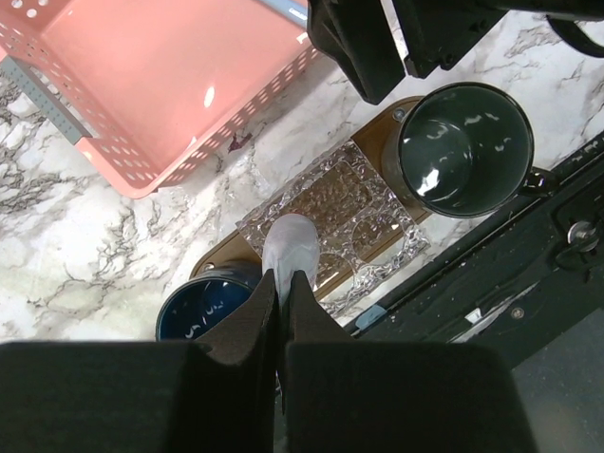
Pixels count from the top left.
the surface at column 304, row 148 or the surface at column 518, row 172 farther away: surface at column 304, row 148
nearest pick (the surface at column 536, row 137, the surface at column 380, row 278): surface at column 380, row 278
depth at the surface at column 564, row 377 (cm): 38
